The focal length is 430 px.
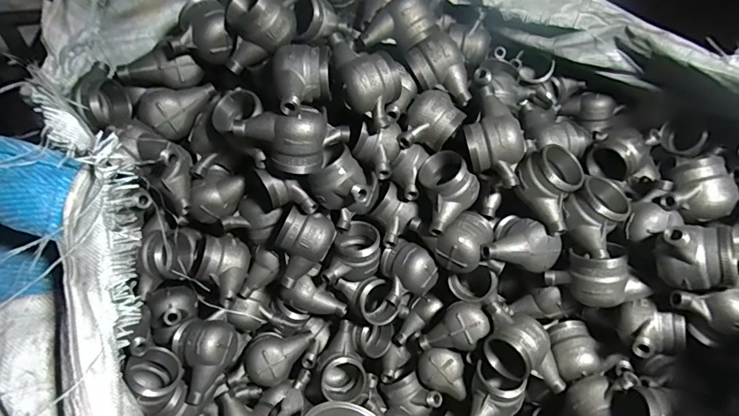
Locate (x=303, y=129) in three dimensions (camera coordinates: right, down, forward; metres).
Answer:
(-0.090, -0.107, 0.587)

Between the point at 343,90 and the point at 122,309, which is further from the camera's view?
the point at 343,90

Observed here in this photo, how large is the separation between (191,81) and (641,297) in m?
0.763

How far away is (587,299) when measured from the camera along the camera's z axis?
63.8cm

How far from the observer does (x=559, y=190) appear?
0.643 metres

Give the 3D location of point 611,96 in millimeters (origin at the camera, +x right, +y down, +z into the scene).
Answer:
(518, -239, 924)

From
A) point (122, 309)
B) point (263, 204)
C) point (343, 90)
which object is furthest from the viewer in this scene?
point (263, 204)

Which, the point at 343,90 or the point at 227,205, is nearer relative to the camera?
the point at 343,90

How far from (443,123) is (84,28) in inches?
20.16

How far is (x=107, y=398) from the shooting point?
381 millimetres

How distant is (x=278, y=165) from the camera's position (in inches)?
24.52

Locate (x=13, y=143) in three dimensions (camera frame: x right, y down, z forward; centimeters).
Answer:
(-32.7, -6.0, 39.6)

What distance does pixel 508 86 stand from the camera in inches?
28.53

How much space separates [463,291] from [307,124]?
41.4cm

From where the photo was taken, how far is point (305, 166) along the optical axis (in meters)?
0.628

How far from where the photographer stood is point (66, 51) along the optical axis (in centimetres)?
53.2

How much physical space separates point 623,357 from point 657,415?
0.162 m

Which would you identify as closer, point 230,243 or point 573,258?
point 573,258

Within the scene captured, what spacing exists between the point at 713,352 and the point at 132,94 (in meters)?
0.938

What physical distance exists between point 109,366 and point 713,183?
0.771 metres

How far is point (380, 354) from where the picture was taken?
0.815m

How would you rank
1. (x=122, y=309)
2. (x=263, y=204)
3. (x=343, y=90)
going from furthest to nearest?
(x=263, y=204)
(x=343, y=90)
(x=122, y=309)

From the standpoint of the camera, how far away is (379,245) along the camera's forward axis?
73.0cm
